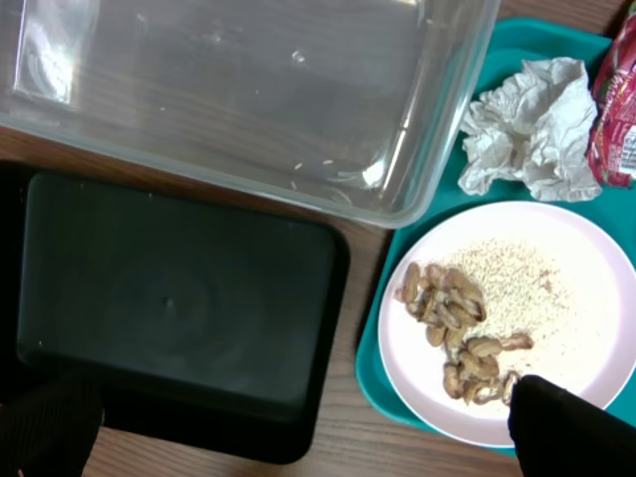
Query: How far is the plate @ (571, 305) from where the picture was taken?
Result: Looks like 32.0 cm.
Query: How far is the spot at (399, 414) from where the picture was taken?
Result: Looks like 33.3 cm.
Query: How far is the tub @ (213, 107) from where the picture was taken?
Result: Looks like 31.7 cm.
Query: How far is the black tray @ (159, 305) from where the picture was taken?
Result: Looks like 34.4 cm.
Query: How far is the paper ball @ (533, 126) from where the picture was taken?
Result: Looks like 27.3 cm.
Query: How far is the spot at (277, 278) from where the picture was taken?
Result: Looks like 33.7 cm.
